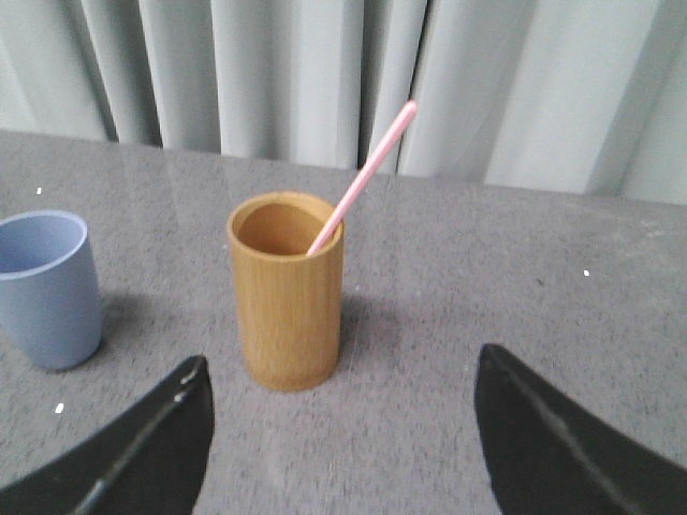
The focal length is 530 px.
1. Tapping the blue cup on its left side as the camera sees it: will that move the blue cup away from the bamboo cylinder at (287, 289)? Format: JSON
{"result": "no"}
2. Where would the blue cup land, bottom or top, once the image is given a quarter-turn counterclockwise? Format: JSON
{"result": "bottom"}
